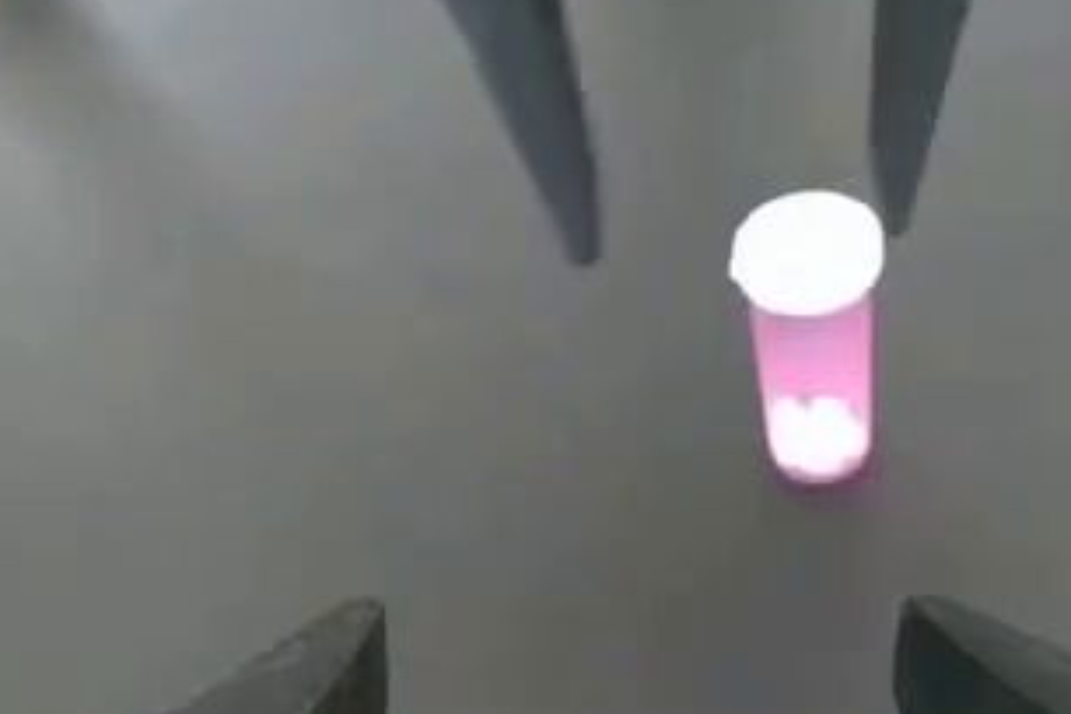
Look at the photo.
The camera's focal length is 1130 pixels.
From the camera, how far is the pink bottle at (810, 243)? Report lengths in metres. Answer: around 0.208 metres
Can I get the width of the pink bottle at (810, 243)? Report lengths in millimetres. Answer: around 23 millimetres
